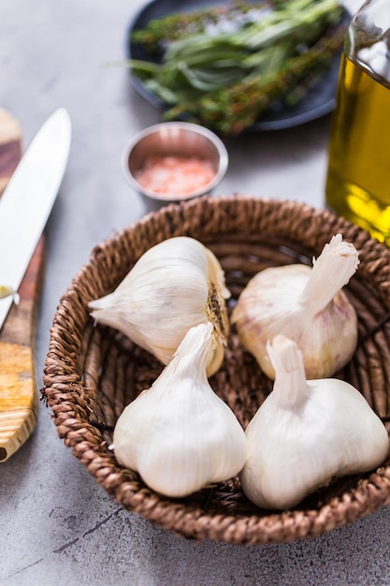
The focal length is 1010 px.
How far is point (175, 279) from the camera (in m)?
0.475
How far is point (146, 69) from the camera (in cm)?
63.3
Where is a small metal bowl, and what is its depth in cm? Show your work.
Location: (174, 148)
Opposite edges: (122, 158), (226, 153)
Span in the image = √((226 - 122)² + (158 - 153)²) = 104 px
True span ≈ 6.2 cm
Distance = focal length · true span / span in the image = 1010 · 6.2 / 104 = 60.2 cm
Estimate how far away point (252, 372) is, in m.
0.517
